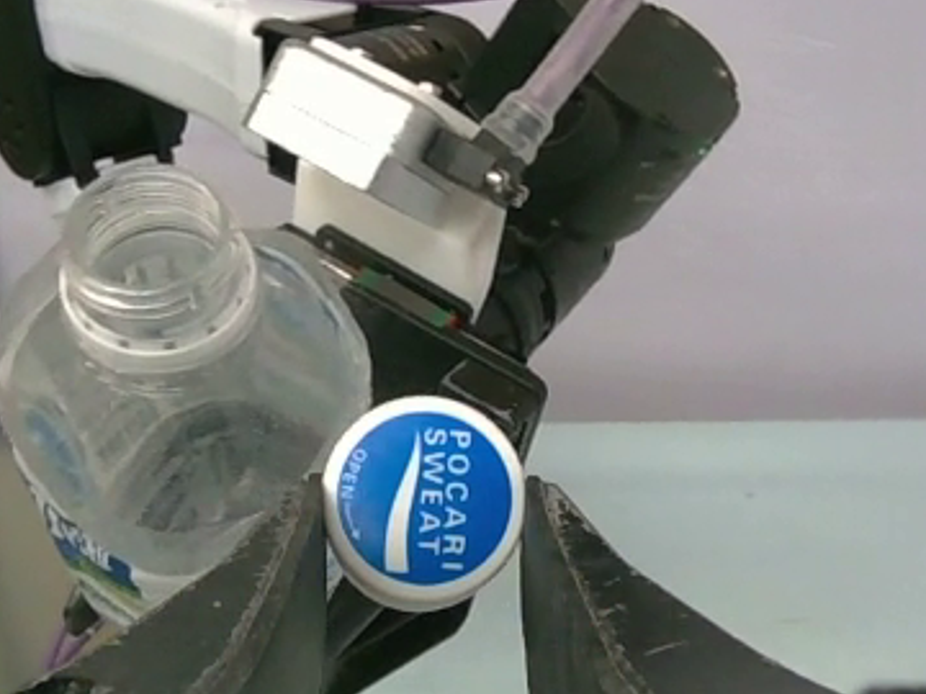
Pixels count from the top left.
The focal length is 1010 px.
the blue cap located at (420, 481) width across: 1.1 in
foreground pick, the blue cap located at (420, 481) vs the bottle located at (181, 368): The blue cap
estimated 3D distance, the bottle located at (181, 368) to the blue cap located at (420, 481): 2.0 in
